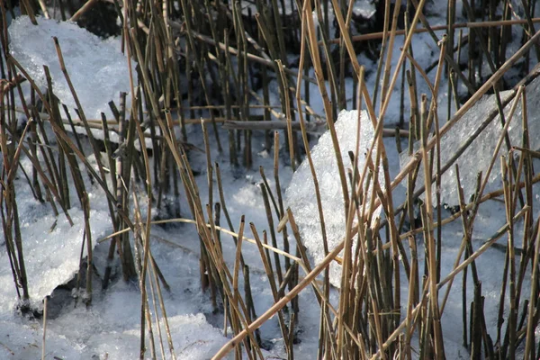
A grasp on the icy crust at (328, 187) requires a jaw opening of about 106 mm.
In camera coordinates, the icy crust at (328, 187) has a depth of 1030 mm.
